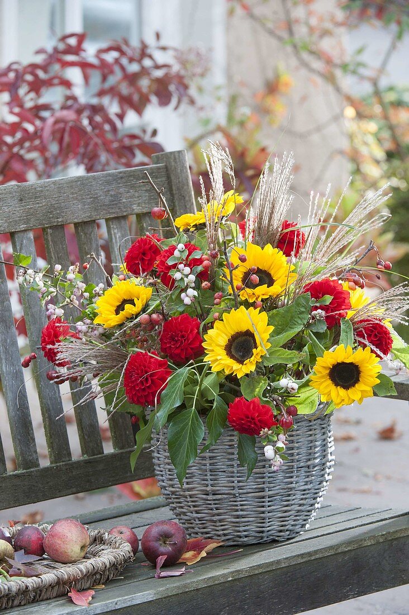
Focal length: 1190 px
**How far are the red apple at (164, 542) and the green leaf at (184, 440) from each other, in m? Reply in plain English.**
The red apple at (164, 542) and the green leaf at (184, 440) are 0.17 m apart.

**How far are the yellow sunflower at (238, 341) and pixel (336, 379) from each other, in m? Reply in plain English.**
The yellow sunflower at (238, 341) and pixel (336, 379) are 0.15 m apart.

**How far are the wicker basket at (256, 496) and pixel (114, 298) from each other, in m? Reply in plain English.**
The wicker basket at (256, 496) and pixel (114, 298) are 0.37 m apart.

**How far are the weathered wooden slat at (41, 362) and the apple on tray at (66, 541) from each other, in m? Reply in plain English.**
The weathered wooden slat at (41, 362) and the apple on tray at (66, 541) are 0.45 m apart.

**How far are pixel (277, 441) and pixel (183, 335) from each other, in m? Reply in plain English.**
Pixel (277, 441) and pixel (183, 335) are 0.21 m apart.

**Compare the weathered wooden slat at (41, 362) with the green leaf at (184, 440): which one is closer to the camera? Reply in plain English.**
Looking at the weathered wooden slat at (41, 362) and the green leaf at (184, 440), what sits nearer the lens is the green leaf.

